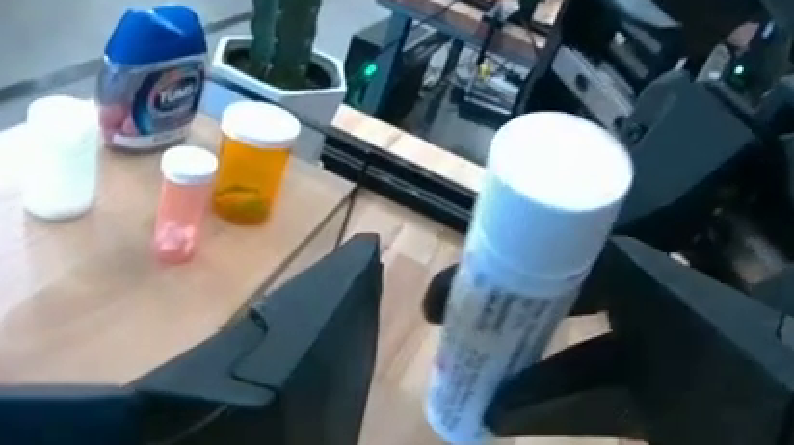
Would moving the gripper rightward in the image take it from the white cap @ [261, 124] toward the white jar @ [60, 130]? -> no
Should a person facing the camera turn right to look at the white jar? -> yes
